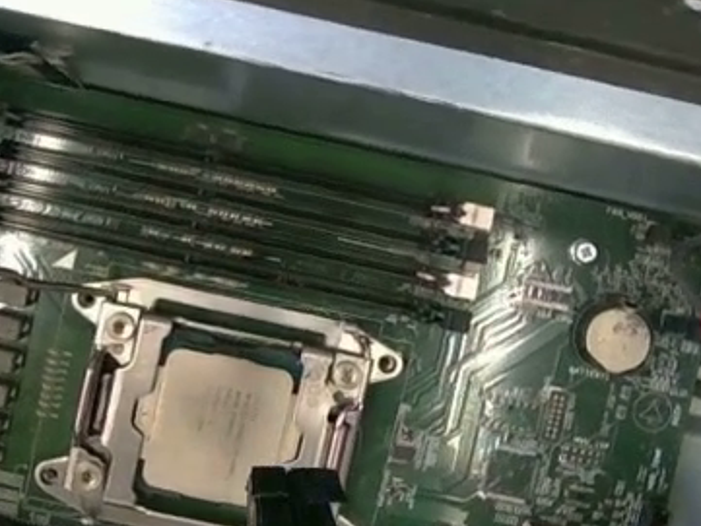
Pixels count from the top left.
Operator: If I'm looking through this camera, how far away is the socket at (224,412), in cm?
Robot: 23.3 centimeters.
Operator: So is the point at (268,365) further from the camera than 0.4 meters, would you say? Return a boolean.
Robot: False
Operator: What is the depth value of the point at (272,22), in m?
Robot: 0.086 meters.
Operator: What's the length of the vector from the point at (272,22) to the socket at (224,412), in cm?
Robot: 16.7 centimeters.
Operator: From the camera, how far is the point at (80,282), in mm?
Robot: 231 millimeters.
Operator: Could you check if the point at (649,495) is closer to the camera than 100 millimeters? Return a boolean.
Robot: False
